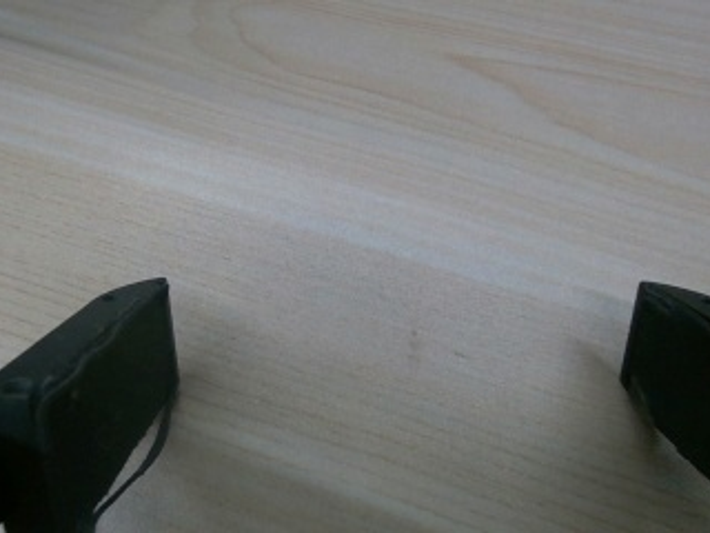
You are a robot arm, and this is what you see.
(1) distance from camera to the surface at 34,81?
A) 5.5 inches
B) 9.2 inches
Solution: A)
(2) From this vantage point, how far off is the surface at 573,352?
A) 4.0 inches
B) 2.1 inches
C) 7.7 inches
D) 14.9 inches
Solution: A)
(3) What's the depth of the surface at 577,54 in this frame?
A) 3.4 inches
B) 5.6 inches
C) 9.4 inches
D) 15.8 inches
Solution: B)
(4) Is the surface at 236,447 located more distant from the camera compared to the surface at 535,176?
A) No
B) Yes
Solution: A)
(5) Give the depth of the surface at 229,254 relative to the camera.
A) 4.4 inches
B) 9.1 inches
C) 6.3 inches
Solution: A)
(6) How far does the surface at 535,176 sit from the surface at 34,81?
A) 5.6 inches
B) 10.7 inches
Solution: A)
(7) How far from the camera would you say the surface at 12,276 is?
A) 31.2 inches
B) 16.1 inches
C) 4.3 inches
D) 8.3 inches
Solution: C)
